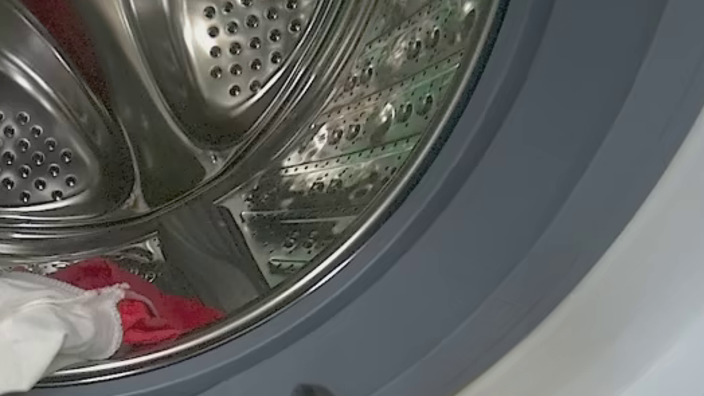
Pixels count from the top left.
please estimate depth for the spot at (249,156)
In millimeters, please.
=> about 538 millimeters
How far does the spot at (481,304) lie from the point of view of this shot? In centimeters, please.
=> about 23.9 centimeters
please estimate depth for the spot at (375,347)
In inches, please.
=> about 9.9 inches
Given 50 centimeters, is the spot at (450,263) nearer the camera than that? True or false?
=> true
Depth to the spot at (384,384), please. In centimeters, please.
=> about 23.6 centimeters
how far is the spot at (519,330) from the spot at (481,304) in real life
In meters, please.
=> about 0.015 meters
